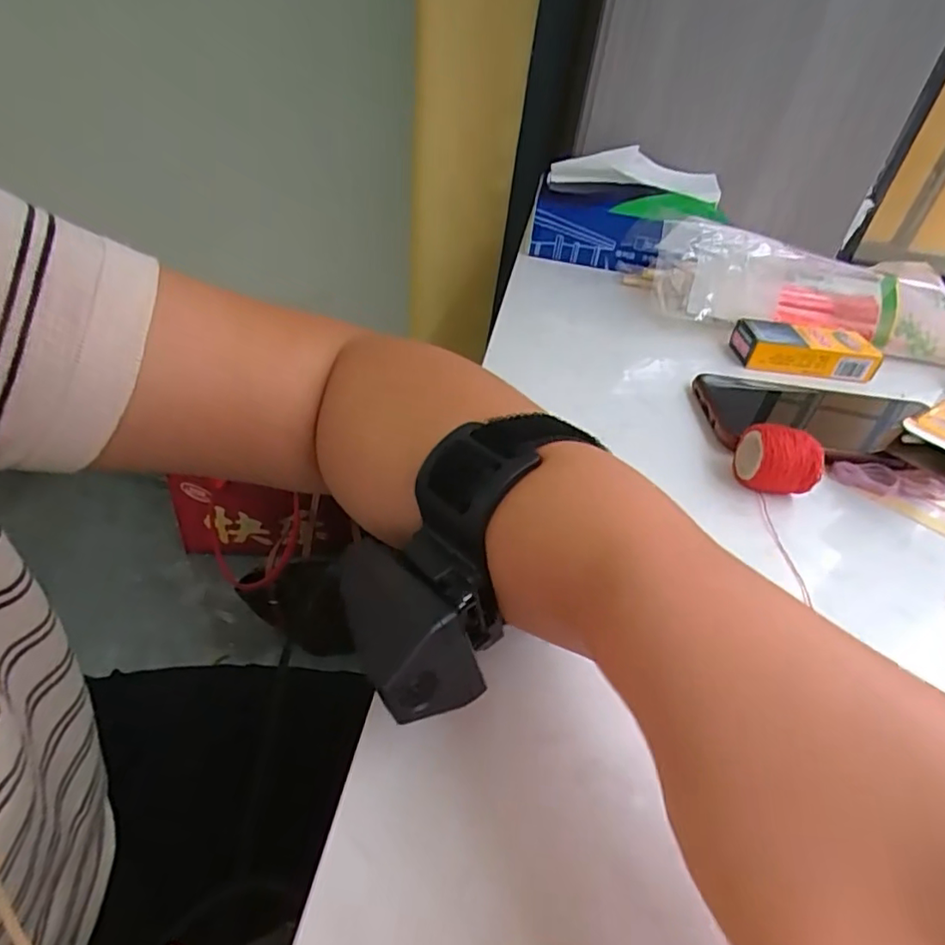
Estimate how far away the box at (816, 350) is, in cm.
43.7
